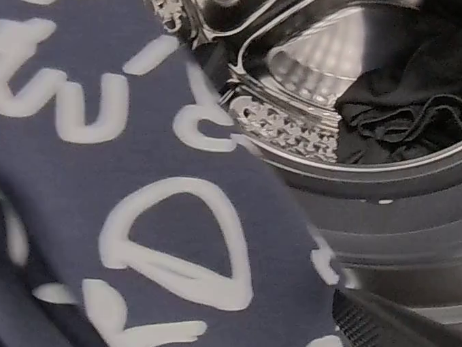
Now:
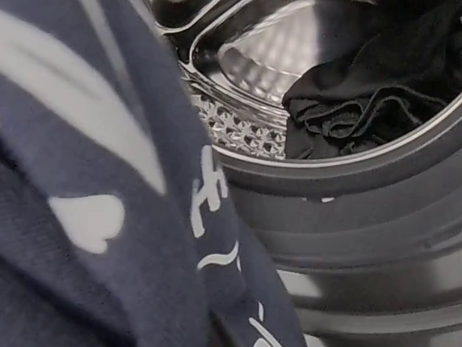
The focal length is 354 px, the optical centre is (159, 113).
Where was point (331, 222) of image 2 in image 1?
[388, 224]
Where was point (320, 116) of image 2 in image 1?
[374, 121]
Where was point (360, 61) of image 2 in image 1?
[411, 69]
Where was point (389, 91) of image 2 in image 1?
[442, 99]
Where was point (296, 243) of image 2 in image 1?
[355, 242]
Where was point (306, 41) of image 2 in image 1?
[353, 44]
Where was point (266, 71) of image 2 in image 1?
[311, 73]
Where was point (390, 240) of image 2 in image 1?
[444, 240]
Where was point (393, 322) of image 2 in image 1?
[441, 314]
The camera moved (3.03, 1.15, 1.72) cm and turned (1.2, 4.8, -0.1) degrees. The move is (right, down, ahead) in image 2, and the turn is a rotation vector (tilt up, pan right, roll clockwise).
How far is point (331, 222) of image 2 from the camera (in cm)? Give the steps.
Match in image 1: (388, 224)
Lens distortion: too large to triangulate
Estimated depth: about 19.0 cm
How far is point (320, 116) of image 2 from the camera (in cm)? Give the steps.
Match in image 1: (374, 121)
Lens distortion: too large to triangulate
Estimated depth: about 30.9 cm
